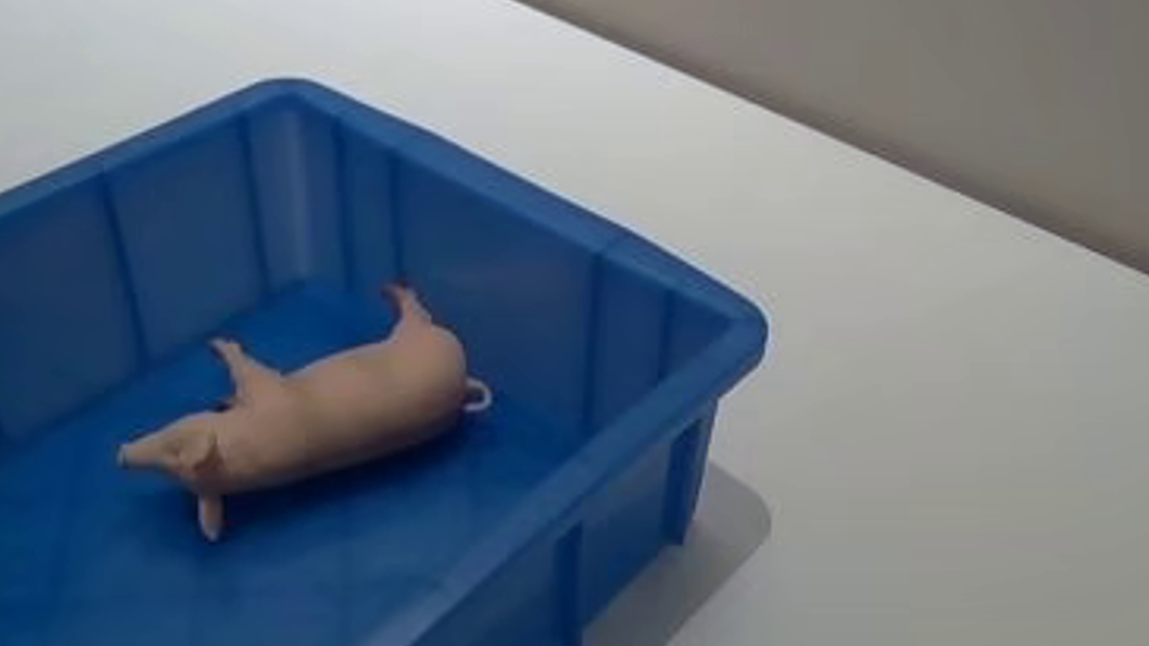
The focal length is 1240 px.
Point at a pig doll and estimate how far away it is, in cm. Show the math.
Location: (369, 401)
Edges: (157, 468), (444, 331)
Size in pixels = √((444 - 157)² + (468 - 331)²) = 318 px
Actual size ≈ 8.5 cm
Distance from the camera = focal length · actual size / size in pixels = 1240 · 8.5 / 318 = 33.1 cm
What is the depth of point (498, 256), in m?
0.348
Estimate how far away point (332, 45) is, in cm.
52.9
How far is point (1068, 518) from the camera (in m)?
0.377
